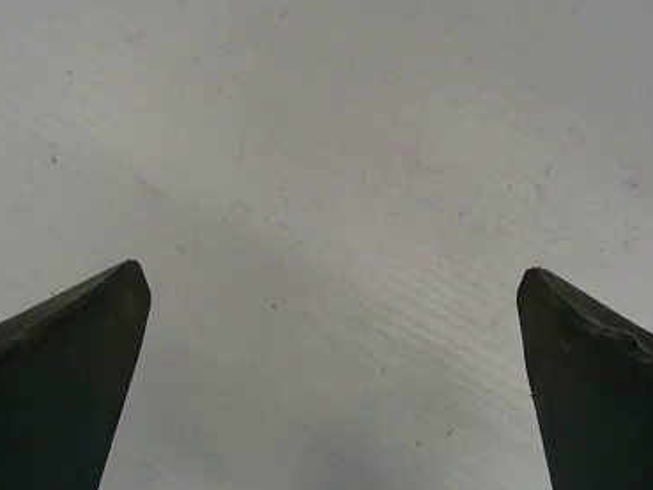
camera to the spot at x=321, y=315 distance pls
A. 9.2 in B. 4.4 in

A. 9.2 in

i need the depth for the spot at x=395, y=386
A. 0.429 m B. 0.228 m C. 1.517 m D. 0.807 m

B. 0.228 m

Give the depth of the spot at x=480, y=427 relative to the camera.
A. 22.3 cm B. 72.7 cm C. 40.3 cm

A. 22.3 cm

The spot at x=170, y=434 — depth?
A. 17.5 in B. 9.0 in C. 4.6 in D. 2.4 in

B. 9.0 in

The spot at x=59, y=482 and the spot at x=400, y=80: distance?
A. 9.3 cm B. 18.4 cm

B. 18.4 cm

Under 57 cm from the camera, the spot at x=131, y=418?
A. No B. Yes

B. Yes

